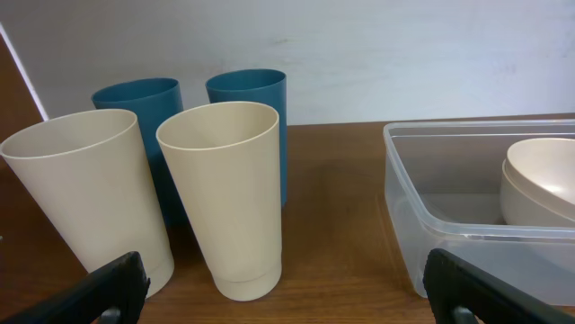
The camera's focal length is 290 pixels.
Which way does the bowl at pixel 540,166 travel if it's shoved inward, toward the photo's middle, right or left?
left
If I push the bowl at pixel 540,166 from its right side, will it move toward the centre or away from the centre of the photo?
toward the centre
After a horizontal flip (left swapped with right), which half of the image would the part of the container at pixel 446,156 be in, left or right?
left
